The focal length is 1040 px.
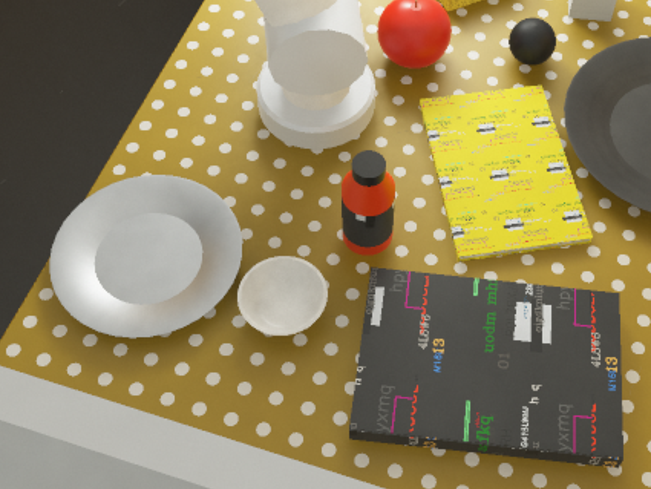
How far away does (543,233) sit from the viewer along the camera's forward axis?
0.990 meters

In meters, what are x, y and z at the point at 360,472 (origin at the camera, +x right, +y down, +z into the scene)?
(0.030, 0.189, 0.884)

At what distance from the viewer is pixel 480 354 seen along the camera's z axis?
91.3cm

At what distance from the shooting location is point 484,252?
38.62 inches

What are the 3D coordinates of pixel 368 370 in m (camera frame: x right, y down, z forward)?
(0.038, 0.108, 0.909)

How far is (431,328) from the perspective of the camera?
928 millimetres

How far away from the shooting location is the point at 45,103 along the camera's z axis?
214.1 centimetres

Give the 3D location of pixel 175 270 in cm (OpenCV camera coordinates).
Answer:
(-13.8, 2.3, 98.6)

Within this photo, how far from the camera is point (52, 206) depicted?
2.011m

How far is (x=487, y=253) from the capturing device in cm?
98.7

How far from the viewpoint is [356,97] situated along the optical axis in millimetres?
1050

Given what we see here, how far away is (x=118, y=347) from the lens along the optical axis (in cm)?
95.1

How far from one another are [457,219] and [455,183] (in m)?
0.043
